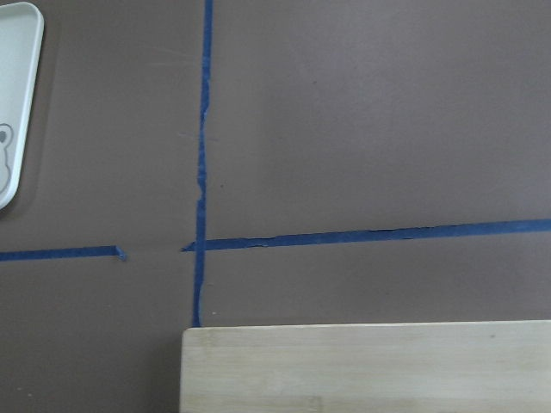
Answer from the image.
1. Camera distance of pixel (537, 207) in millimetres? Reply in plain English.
It's 330 mm away.
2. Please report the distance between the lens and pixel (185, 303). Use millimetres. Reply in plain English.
It's 376 mm away.
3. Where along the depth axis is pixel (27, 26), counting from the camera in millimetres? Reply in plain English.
It's roughly 501 mm from the lens.
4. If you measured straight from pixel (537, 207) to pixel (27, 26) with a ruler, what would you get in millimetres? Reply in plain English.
It comes to 604 mm.
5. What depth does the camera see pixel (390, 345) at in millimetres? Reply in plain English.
318 mm from the camera.
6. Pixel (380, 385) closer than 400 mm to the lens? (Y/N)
Y
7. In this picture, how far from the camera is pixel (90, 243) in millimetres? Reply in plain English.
Its depth is about 412 mm.
